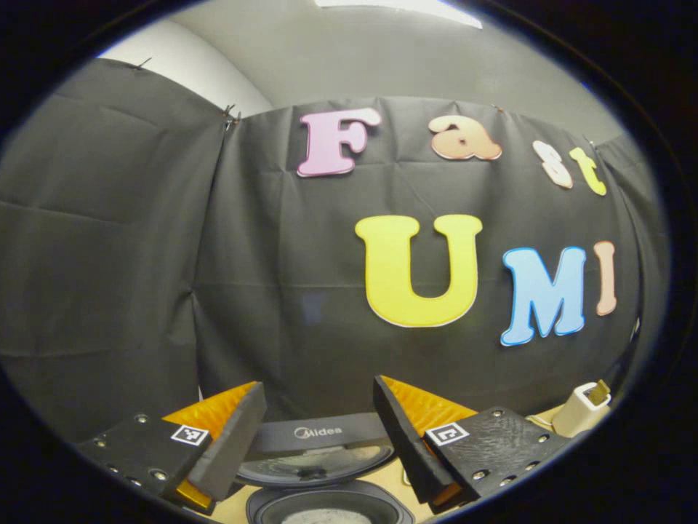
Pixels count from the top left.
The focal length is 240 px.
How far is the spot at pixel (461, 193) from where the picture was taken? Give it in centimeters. It's 60.4 centimeters away.
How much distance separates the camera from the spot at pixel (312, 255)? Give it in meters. Maybe 0.653 meters.
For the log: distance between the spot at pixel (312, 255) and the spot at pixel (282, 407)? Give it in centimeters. Just about 56.3 centimeters.
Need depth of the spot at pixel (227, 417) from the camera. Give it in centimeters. Approximately 8.3 centimeters.
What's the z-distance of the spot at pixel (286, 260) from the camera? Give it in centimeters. 66.3 centimeters, roughly.
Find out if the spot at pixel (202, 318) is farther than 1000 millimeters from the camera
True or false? False.
